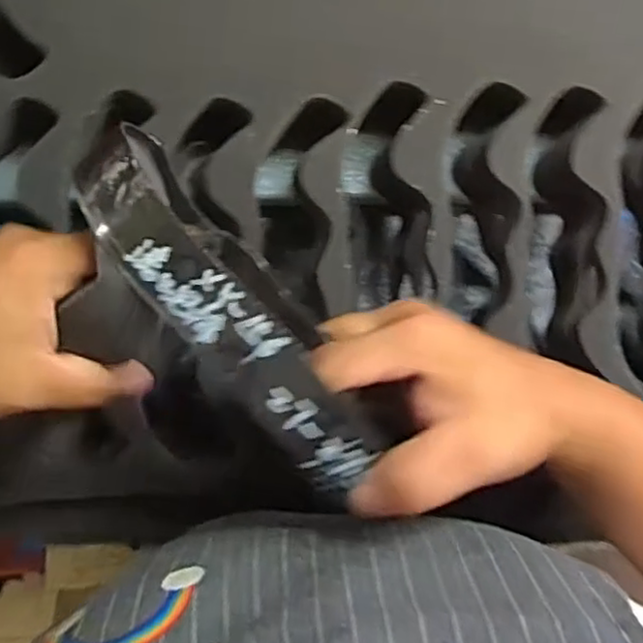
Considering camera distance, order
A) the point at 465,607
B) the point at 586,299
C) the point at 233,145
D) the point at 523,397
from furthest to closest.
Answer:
the point at 586,299 → the point at 233,145 → the point at 523,397 → the point at 465,607

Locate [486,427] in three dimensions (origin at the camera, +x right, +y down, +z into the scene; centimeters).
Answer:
(6.4, 3.9, 28.4)

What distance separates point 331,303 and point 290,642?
20.0cm

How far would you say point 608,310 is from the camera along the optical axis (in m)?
0.436

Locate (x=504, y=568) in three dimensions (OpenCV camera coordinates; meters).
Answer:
(0.068, 0.090, 0.282)

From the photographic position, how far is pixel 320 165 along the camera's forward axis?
0.415 meters

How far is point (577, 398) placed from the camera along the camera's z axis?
0.308 m

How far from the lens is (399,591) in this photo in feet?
0.874

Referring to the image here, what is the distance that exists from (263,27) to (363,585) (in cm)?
38.7

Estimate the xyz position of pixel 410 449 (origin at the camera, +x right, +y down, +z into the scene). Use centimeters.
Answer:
(3.3, 4.7, 27.8)

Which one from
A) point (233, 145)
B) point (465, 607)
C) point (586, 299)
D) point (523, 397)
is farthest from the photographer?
point (586, 299)

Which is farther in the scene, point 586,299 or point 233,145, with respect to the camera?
point 586,299

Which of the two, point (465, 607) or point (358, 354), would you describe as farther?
point (358, 354)

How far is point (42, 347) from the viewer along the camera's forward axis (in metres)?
0.279

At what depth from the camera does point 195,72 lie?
0.468m

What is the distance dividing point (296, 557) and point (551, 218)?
12.90 inches

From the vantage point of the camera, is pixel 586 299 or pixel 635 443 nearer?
pixel 635 443

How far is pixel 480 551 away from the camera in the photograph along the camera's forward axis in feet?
0.966

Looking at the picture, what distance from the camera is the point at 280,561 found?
0.293 metres

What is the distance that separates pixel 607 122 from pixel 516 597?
314mm

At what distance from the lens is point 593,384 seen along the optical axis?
0.310 meters

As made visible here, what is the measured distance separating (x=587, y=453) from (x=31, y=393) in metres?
0.237
